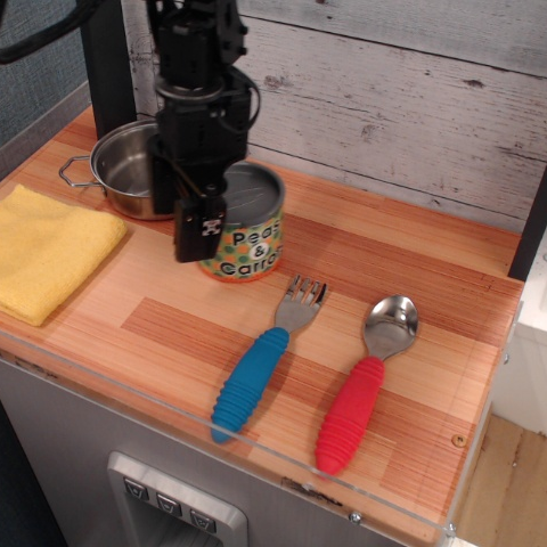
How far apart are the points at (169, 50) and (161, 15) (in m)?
0.022
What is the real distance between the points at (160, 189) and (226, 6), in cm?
14.7
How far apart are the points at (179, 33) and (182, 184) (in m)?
0.093
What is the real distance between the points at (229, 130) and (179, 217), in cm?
5.9
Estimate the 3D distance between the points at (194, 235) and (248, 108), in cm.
8.3
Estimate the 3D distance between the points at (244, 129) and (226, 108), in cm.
1.9
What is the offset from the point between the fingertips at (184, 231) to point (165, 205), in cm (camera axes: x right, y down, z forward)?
-1.4, -1.9, 1.6
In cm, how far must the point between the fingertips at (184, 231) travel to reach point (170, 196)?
3.0
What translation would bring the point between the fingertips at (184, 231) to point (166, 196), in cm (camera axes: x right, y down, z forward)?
-1.3, -2.5, 1.2
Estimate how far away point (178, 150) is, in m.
0.405
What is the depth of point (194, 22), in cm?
37.0
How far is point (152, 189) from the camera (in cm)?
46.9
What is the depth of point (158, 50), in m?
0.380
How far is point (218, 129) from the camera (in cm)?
40.6
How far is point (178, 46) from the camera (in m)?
0.372
